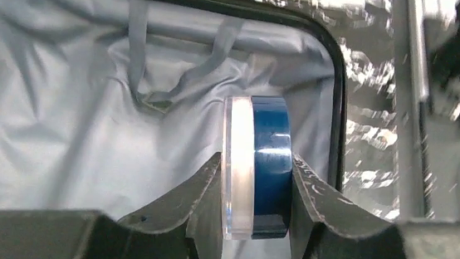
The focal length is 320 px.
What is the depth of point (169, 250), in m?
0.052
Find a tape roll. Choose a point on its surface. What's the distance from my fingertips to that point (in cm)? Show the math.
Where the fingertips would meet: at (256, 160), depth ~ 14.9 cm
Tape roll: at (256, 128), depth ~ 12.3 cm
Forward = object depth - fingertip depth = 12.3 - 14.9 = -2.6 cm
Right of the fingertips ~ 0.0 cm
Down from the fingertips ~ -1.6 cm
Straight-line distance = sqrt(forward**2 + right**2 + down**2) = sqrt((-2.6)**2 + 0.0**2 + (-1.6)**2) = 3.1 cm
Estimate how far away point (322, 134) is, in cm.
34.2
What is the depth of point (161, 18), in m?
0.387
